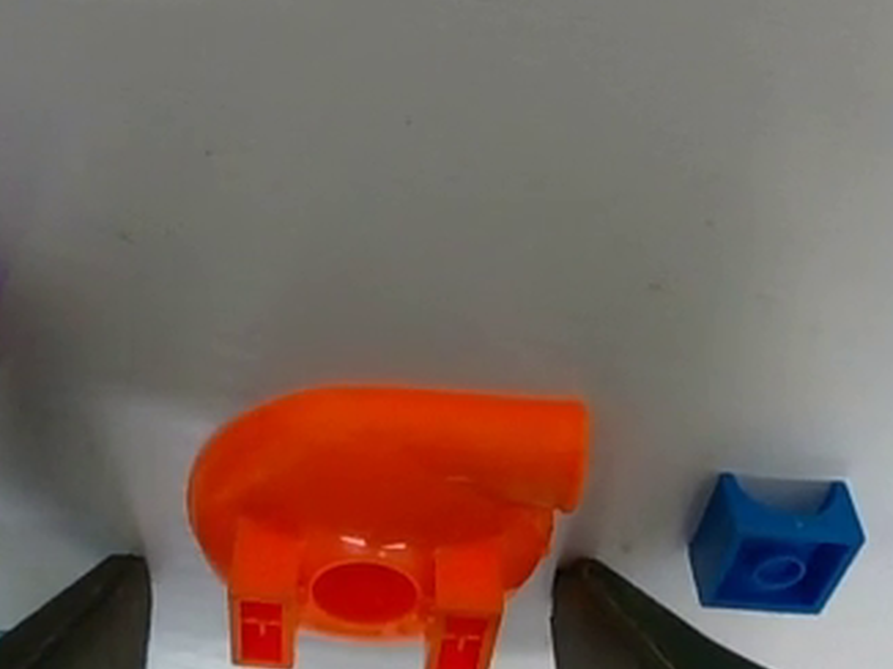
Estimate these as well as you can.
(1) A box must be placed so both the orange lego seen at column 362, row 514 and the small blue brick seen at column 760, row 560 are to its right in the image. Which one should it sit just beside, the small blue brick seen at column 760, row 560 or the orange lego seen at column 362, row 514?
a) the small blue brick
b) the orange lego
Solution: b)
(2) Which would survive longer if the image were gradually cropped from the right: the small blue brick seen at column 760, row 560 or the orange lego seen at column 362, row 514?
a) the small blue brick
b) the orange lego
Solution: b)
